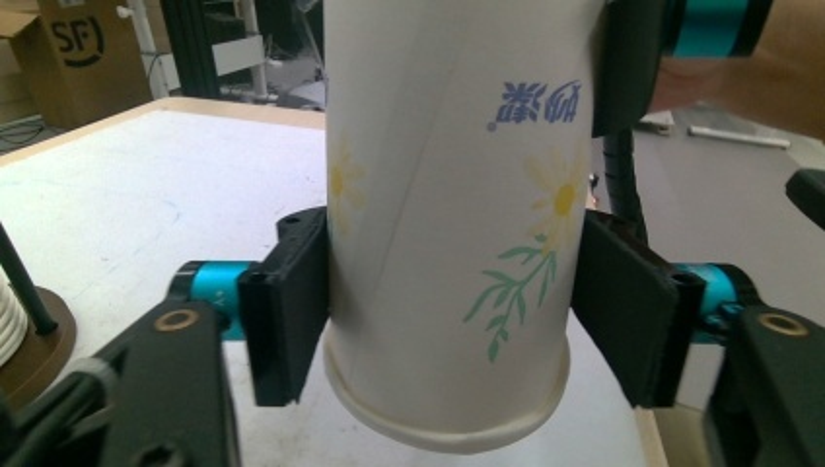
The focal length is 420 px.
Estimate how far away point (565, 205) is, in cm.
7.6
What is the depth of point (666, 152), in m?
2.411
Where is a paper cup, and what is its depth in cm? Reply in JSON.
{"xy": [460, 111], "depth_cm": 6.6}
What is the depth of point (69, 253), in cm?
27.2
